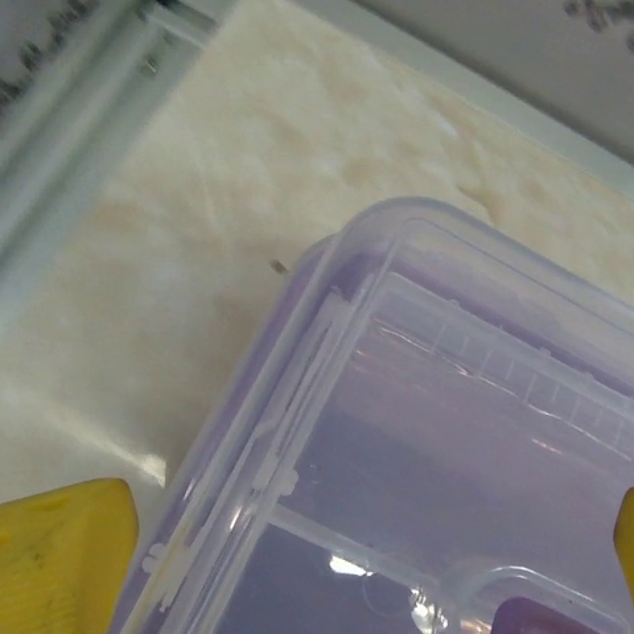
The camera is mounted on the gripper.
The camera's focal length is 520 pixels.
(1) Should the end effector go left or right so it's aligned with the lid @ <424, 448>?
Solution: Right, that's it.
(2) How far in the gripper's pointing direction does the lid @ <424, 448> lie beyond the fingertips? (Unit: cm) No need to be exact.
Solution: 10 centimeters more.
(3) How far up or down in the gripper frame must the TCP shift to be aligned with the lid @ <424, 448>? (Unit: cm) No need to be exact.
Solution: Shift 7 centimeters down.
